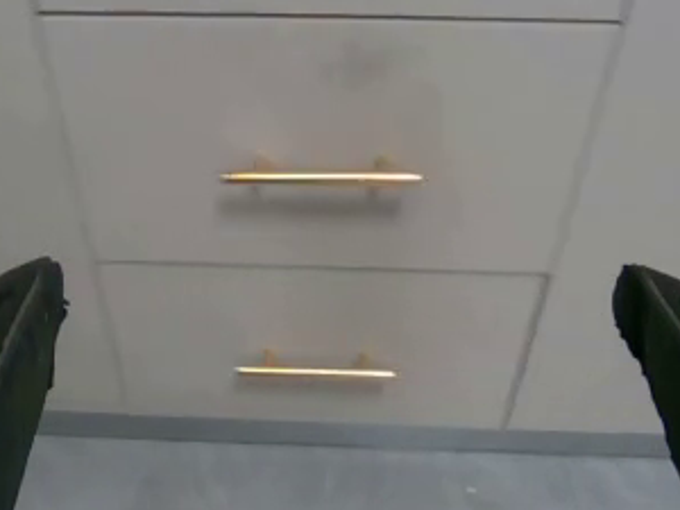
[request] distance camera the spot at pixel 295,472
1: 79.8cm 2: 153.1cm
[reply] 1
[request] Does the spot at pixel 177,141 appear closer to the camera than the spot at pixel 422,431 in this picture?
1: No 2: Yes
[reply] 2
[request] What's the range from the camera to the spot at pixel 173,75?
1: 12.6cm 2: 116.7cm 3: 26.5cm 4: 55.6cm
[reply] 4
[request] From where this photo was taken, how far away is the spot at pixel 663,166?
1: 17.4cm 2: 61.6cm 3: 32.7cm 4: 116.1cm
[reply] 2
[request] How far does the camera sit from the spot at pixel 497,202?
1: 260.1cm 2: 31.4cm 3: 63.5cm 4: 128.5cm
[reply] 3
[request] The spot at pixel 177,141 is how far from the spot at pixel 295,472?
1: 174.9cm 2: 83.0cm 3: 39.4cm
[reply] 3
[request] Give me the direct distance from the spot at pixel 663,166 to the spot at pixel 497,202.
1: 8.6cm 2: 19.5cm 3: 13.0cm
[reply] 3
